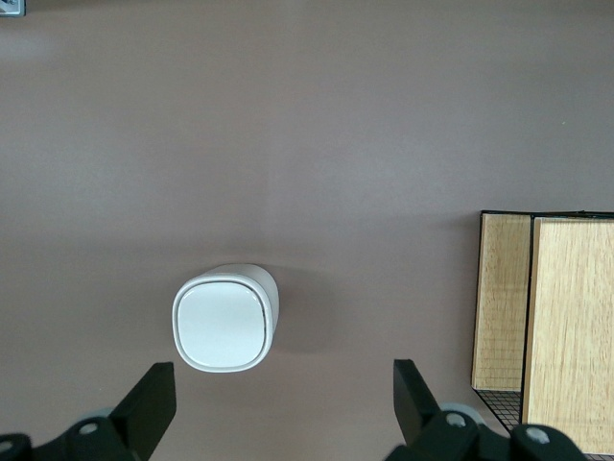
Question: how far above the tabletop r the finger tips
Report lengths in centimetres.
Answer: Around 45.8 cm.

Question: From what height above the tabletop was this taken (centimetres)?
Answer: Around 60.8 cm.

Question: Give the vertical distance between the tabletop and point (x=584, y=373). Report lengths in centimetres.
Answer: Around 17.0 cm.

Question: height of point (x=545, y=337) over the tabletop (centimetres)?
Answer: Around 17.1 cm.

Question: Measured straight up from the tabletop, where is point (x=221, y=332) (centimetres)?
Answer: Around 13.9 cm.

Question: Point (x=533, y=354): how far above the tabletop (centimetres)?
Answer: Around 17.1 cm.

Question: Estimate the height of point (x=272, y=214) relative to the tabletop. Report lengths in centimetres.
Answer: Around 0.0 cm.

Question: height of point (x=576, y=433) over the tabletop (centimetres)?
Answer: Around 17.0 cm.

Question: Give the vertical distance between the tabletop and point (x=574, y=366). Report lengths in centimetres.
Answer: Around 17.1 cm.

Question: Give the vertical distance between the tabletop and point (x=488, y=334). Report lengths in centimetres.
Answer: Around 2.0 cm.

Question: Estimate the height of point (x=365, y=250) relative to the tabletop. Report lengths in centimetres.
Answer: Around 0.0 cm.

